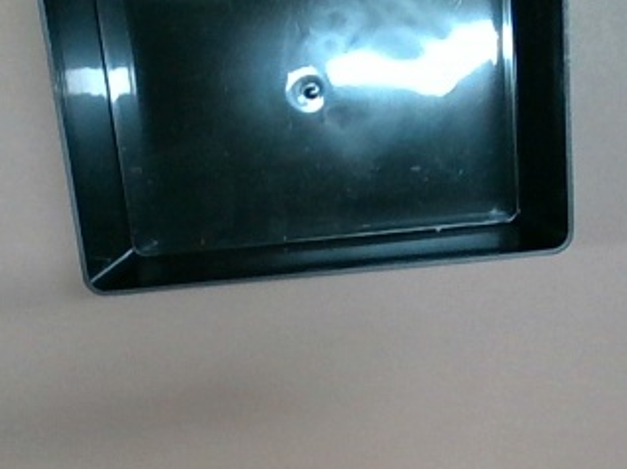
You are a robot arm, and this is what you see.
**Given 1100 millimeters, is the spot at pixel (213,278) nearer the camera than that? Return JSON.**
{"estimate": true}

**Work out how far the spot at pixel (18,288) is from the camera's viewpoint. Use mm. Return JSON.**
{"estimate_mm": 607}

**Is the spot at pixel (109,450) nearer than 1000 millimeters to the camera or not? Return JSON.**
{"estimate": true}

